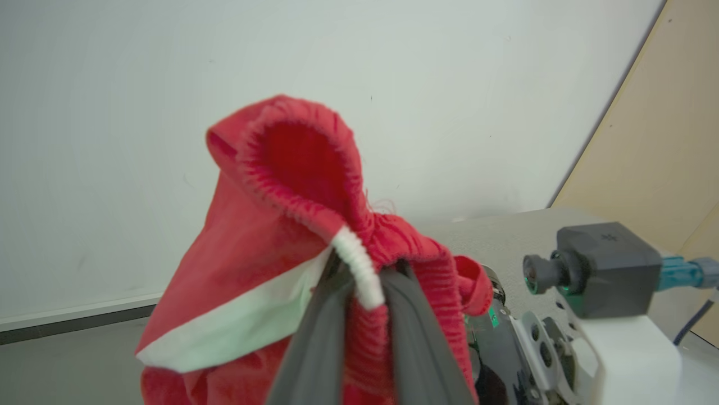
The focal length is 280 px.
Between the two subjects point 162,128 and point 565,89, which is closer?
point 162,128

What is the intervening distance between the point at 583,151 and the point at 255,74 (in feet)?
5.137

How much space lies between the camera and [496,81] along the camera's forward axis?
0.852 meters

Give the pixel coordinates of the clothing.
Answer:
[264,252]

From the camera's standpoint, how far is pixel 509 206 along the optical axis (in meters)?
1.320

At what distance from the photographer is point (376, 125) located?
0.736 metres

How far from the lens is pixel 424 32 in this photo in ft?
2.181

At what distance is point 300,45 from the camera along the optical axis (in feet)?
1.800

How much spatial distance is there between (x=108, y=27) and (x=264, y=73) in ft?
0.811

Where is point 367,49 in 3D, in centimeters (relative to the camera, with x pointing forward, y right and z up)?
(62.0, 1.7, 38.1)

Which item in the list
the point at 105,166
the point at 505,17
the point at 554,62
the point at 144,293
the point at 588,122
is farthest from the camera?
the point at 588,122

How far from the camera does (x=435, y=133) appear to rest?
2.805 feet

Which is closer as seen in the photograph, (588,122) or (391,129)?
(391,129)

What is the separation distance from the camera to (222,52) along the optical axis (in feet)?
1.602

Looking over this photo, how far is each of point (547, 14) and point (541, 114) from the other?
14.12 inches

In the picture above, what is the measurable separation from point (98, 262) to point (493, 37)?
3.727 feet

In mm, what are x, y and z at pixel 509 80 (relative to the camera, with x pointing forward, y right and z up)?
(875, 492, 443)

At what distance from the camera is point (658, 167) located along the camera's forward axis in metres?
0.870
